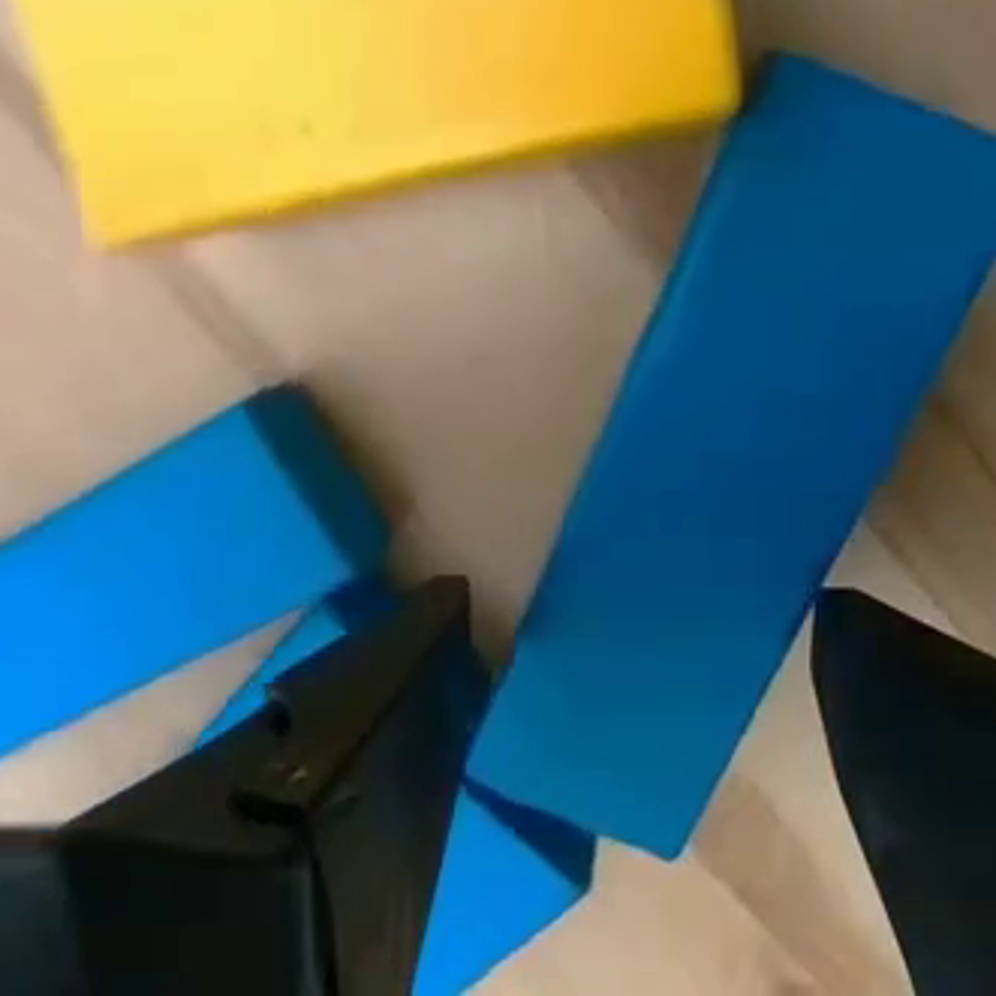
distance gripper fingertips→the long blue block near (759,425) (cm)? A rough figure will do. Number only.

3

